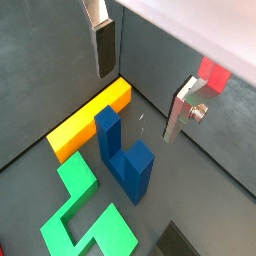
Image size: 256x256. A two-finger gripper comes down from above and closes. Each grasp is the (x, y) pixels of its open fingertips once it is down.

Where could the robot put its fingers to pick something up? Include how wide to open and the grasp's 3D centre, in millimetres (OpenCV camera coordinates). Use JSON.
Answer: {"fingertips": [[116, 185], [147, 144]], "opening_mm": 73, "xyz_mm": [13, 40, 242]}

